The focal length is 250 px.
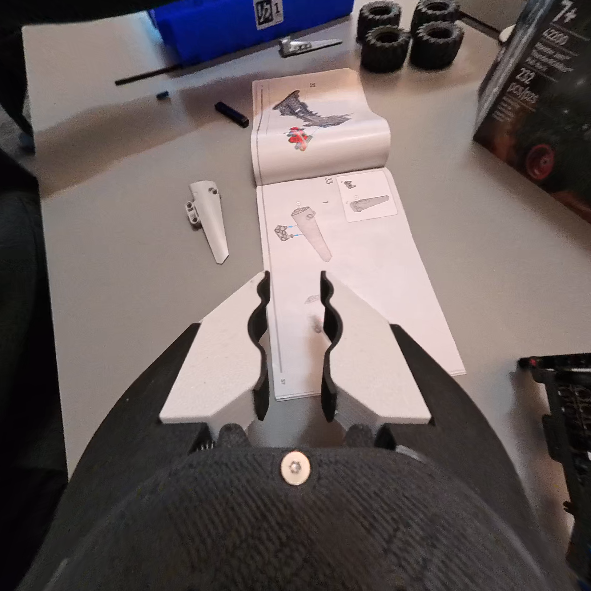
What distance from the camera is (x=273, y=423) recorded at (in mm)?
160

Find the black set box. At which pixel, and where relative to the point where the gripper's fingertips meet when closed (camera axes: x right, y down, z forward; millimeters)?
(537,96), offset (189, -142, 42)

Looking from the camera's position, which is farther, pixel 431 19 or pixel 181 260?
pixel 431 19

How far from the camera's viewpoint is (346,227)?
21.5 cm

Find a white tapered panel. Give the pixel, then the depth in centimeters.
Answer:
(211,223), 22.1 centimeters

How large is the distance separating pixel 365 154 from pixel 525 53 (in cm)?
13.0

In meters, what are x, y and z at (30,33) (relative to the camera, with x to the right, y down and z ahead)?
(-0.456, -0.451, 0.427)

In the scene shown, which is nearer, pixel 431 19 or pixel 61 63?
pixel 431 19

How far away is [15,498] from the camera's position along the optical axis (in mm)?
178

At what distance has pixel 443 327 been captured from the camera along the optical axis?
0.176 meters

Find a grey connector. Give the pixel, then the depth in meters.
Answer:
(191, 211), 0.227 meters

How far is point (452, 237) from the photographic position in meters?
0.206

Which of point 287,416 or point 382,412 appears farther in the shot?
point 287,416

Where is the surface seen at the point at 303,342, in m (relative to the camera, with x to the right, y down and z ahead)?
(0.006, 0.034, 0.179)

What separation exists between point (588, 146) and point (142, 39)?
1.899 feet

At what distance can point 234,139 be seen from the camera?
27.8 centimetres

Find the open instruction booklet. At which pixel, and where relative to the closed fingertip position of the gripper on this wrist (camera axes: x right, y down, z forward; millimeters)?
(351, 271), offset (45, -4, 46)

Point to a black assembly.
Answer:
(563,416)

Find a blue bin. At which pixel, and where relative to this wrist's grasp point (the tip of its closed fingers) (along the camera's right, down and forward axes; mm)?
[223, 29], offset (-95, -338, 176)

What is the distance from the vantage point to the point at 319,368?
17.1 cm

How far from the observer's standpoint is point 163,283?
208mm

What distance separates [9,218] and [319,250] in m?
0.303

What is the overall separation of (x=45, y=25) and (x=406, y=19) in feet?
2.004
